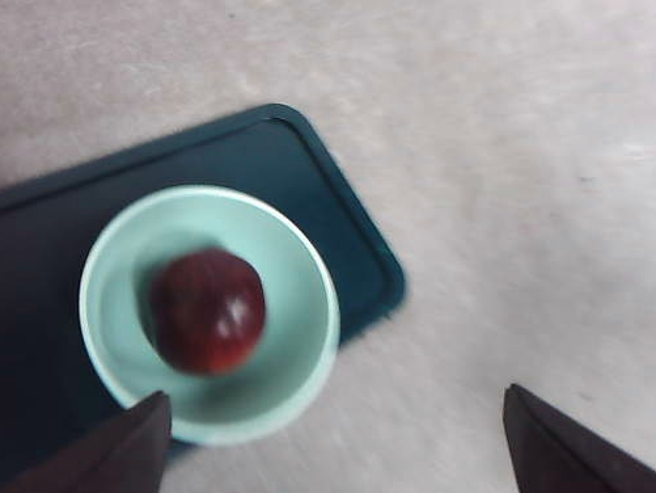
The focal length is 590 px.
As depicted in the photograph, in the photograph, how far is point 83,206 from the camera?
0.333 metres

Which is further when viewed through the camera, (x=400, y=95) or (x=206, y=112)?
(x=400, y=95)

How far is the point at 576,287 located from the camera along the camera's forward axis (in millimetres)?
471

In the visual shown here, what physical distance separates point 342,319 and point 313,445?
78 mm

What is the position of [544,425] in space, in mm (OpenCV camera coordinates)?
(37, 31, 101)

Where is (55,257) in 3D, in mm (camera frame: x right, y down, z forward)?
(-143, 6, 317)

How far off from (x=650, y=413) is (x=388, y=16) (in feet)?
1.245

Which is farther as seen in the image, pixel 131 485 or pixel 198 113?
pixel 198 113

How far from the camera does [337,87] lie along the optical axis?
17.63 inches

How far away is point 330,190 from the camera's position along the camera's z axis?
405 millimetres

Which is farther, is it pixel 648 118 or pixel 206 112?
pixel 648 118

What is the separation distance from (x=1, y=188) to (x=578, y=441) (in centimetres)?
31.7

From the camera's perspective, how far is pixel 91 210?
13.16 inches

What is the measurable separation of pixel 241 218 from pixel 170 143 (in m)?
0.078

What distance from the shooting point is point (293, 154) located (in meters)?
0.405

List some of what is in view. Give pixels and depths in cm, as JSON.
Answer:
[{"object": "plum", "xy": [208, 311], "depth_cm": 28.4}]

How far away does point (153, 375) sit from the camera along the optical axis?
30.4cm

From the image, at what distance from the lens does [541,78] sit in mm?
558
